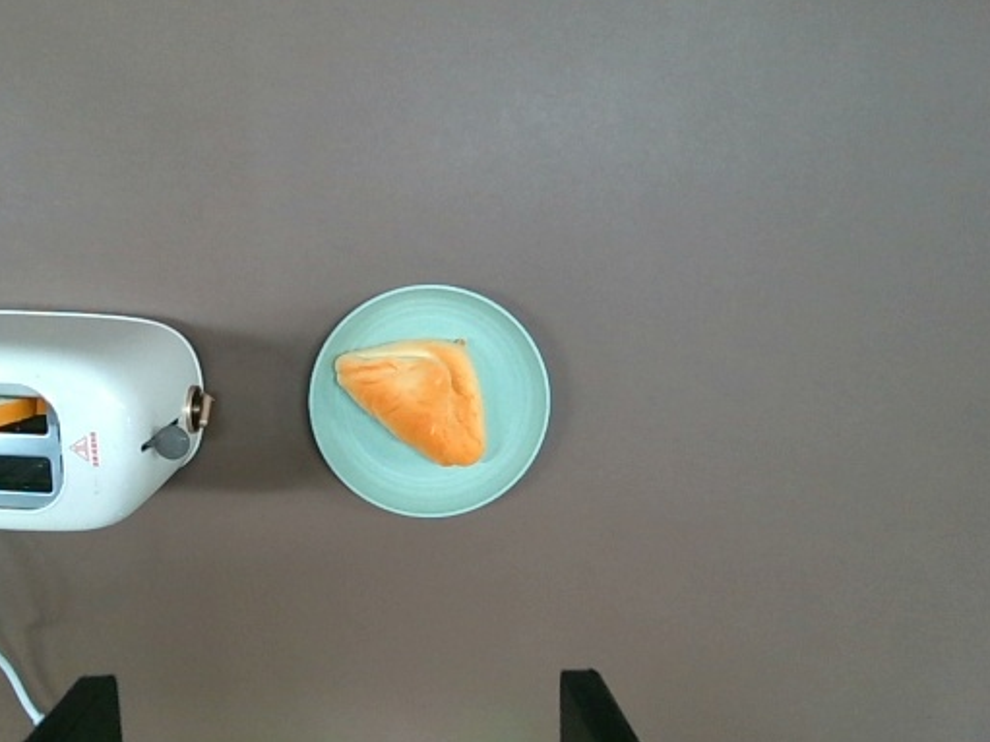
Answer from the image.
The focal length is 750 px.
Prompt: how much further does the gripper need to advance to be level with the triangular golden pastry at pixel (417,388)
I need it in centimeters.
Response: The triangular golden pastry at pixel (417,388): 44.3 cm.

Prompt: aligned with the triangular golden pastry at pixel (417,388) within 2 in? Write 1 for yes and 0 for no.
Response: 1

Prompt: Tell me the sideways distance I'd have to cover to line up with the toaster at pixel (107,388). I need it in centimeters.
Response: That's 18.1 cm to the left.

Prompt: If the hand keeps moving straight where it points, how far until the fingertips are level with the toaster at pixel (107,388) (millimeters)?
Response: 340 mm forward.

